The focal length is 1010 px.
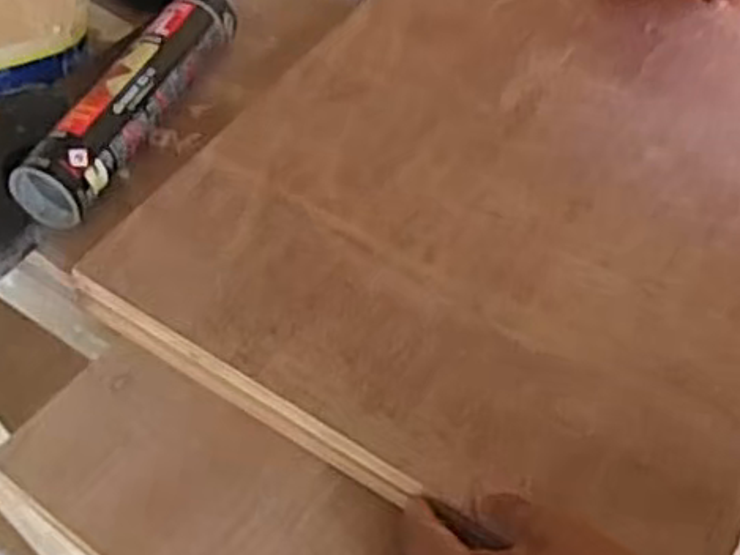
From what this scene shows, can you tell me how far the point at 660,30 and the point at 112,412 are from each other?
452mm

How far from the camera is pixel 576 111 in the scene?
658 mm

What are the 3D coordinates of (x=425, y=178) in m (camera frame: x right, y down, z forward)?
(0.033, -0.060, 0.610)

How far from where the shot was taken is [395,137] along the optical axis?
24.70 inches

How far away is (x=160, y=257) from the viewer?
562 mm

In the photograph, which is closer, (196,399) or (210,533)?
(210,533)

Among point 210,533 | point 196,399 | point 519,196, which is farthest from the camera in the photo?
point 519,196

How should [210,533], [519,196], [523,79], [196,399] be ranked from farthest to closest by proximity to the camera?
[523,79] > [519,196] > [196,399] > [210,533]

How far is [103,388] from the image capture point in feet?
1.79

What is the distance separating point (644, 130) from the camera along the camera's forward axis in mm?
652

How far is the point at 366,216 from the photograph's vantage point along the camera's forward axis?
588mm

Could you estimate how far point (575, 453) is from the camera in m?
0.50

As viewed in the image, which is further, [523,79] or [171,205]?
[523,79]

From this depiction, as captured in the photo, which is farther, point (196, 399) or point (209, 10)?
point (209, 10)

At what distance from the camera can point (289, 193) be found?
0.60 metres

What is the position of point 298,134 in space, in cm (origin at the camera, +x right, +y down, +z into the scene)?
(-4.4, -8.8, 62.0)

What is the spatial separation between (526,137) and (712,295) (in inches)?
5.93

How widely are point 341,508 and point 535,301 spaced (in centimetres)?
15.5

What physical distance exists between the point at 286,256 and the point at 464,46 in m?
0.22

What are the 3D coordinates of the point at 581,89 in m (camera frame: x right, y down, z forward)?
(0.140, -0.125, 0.671)

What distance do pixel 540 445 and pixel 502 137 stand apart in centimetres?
21.6

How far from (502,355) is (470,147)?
0.504 feet

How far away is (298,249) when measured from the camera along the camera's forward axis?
1.871ft
